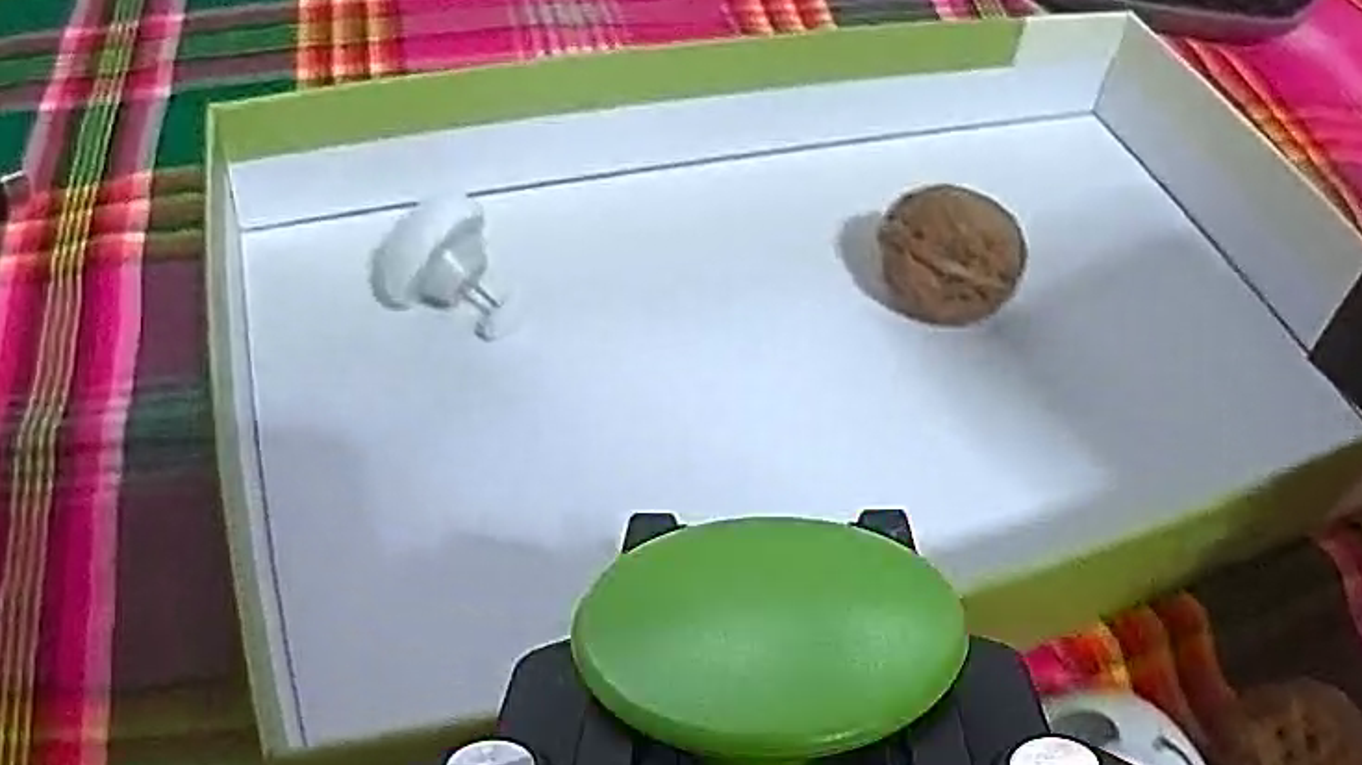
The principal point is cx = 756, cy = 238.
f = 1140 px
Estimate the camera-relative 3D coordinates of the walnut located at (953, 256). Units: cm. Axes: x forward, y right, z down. (23.4, 3.9, 0.0)
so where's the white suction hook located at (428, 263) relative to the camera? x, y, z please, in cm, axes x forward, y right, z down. (21.6, -6.5, 0.1)
